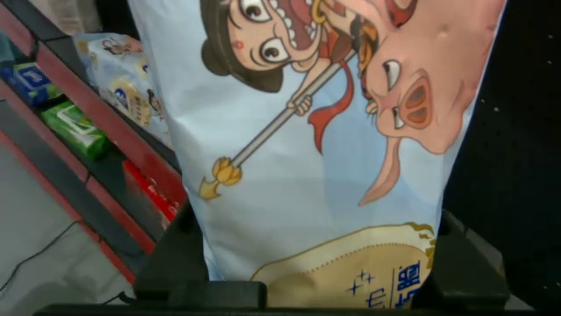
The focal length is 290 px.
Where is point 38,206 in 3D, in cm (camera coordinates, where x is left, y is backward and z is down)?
(100.2, -118.1, 21.0)

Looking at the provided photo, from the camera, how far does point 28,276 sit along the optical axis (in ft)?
3.449

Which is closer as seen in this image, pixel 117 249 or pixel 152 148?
pixel 152 148

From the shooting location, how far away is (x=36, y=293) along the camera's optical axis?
102.5cm

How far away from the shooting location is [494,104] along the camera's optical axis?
403mm

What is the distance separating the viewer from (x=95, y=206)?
41.01 inches

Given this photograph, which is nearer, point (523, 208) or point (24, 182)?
point (523, 208)

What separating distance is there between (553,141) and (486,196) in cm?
11.9

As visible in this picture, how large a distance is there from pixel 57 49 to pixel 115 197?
39.9 cm

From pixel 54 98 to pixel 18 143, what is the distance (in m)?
0.374

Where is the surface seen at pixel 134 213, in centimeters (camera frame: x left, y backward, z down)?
(38.6, -76.1, 15.3)

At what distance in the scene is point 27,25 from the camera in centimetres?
53.3

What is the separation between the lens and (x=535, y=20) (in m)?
0.341

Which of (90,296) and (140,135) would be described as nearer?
(140,135)

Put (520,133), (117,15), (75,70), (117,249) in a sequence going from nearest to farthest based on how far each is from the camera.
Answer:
(520,133)
(75,70)
(117,15)
(117,249)

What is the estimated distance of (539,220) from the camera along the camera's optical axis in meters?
0.435

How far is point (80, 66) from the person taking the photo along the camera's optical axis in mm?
502

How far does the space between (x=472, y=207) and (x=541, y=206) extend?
87 mm

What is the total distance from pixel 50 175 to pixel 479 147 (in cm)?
131.1

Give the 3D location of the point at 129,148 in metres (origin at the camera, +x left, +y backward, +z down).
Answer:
(0.241, -0.459, -0.012)

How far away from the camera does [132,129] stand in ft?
1.458

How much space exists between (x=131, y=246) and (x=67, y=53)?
0.713m

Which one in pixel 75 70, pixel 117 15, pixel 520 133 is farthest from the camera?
pixel 117 15
